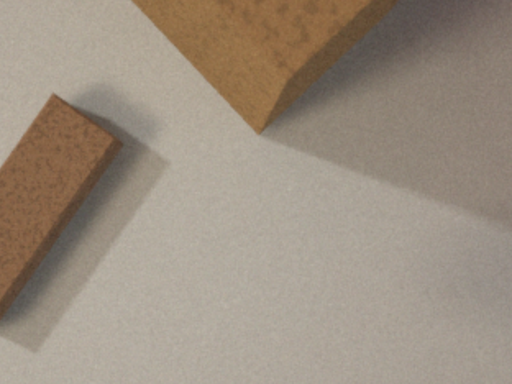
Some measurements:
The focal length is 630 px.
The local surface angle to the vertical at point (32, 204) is 90°.
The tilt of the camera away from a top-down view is 5°.
